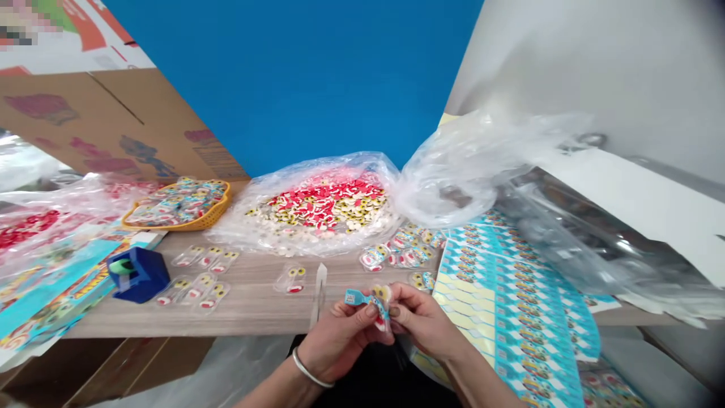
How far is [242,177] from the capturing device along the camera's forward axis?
0.743 metres

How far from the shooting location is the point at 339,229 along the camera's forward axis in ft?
1.693

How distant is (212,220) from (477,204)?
2.532 feet

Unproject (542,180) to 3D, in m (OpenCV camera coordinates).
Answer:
(0.474, -0.078, 0.450)

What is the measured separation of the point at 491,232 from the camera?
48.8cm

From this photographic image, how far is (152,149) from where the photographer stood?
0.573m

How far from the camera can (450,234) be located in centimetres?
48.5

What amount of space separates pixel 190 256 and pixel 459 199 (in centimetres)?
81.8

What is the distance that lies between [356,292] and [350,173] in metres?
0.408

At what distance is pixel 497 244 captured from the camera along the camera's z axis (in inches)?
18.06

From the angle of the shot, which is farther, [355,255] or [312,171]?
[312,171]

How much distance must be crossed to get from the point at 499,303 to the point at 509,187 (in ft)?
1.157

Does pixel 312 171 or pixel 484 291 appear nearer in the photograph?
pixel 484 291

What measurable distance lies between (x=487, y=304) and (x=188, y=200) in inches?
31.02

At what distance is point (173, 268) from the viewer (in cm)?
45.2

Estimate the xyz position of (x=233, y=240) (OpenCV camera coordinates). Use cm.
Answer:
(-33.2, 13.3, 47.5)

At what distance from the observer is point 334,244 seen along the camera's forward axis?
45.5 centimetres

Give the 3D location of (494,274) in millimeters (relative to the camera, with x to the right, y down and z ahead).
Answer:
(311, 214, 398)

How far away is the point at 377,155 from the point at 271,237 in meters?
0.415

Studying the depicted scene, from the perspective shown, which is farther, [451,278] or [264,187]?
[264,187]

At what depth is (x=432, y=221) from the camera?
0.451 metres
